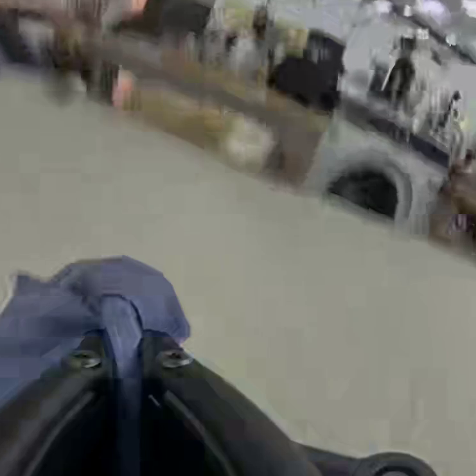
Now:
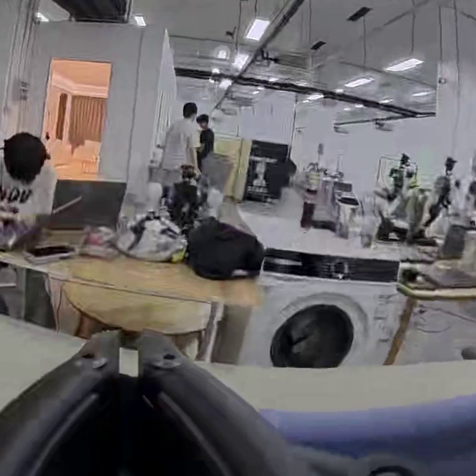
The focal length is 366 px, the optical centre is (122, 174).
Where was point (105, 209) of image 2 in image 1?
[188, 22]
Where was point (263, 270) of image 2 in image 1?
[337, 106]
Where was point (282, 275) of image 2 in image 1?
[352, 117]
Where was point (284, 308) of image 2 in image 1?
[344, 156]
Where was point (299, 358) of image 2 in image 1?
hidden
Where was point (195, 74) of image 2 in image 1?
out of view
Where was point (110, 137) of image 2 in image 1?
out of view
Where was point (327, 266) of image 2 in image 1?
[391, 128]
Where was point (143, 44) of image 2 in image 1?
out of view
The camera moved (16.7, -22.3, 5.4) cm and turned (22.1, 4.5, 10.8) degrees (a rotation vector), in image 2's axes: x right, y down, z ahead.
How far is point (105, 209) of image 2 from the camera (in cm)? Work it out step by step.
Same point in image 1: (188, 22)
Lens distortion: too large to triangulate
Depth by eye ~ 144.6 cm
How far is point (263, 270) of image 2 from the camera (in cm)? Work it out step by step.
Same point in image 1: (337, 106)
Lens distortion: too large to triangulate
Depth by eye ~ 118.2 cm
